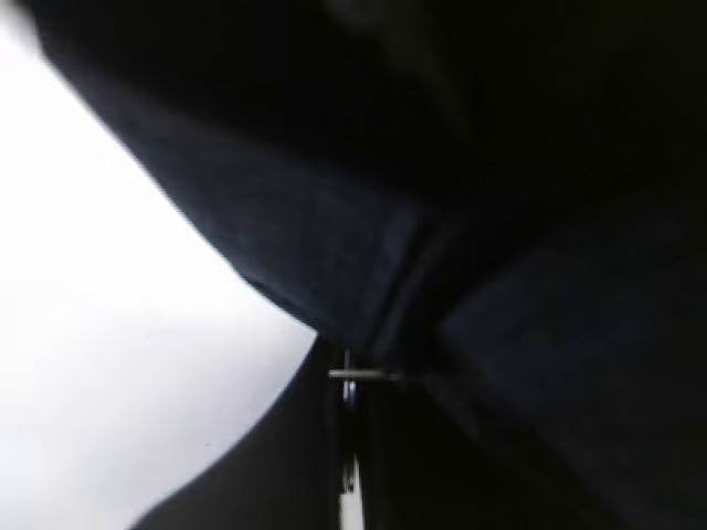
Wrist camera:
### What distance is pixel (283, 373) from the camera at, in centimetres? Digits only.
16.9

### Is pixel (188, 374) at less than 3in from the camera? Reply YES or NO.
NO

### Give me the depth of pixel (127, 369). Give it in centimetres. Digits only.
18.4

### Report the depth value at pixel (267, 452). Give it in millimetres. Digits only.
71

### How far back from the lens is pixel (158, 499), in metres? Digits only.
0.160

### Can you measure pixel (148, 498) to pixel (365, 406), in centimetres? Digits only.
10.5

